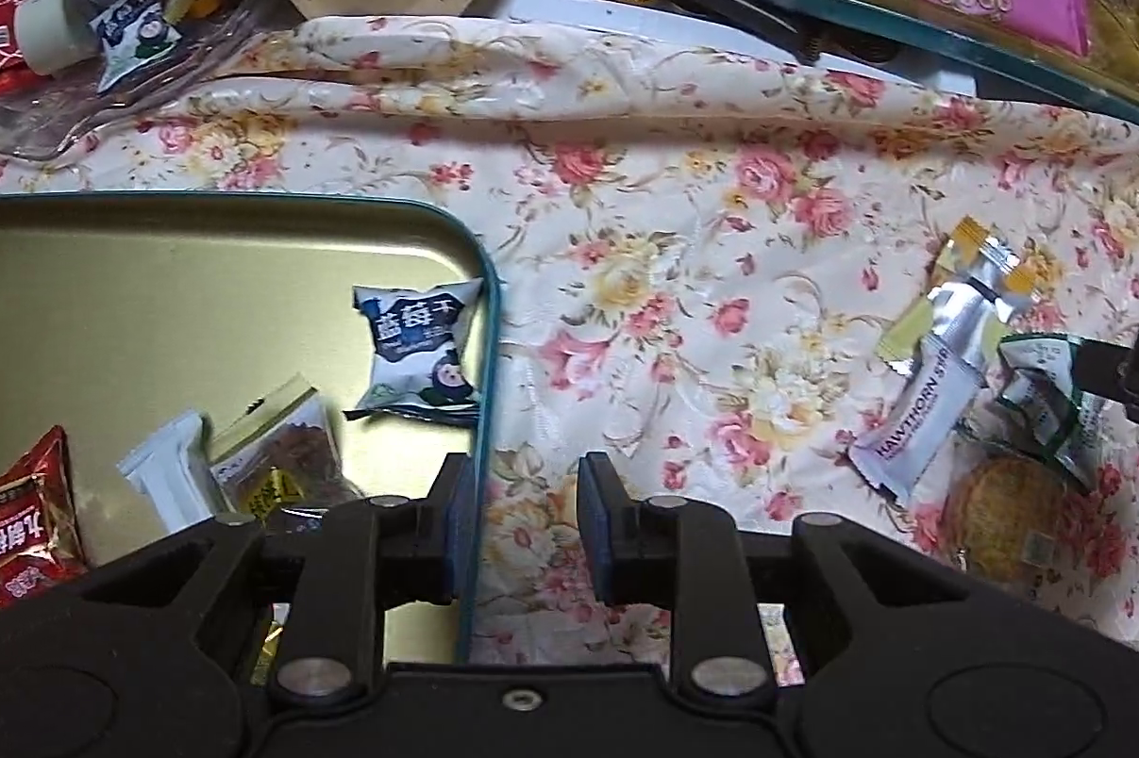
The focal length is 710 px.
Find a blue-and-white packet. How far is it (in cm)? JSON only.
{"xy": [415, 351], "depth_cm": 24.3}
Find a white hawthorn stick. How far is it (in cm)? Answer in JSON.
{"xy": [924, 421], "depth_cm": 23.8}
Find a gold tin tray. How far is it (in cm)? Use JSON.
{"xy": [140, 304], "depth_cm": 27.7}
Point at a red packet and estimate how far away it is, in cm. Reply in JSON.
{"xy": [27, 529], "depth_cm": 22.2}
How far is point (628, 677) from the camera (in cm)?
6.1
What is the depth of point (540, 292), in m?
0.273
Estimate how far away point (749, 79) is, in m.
0.250
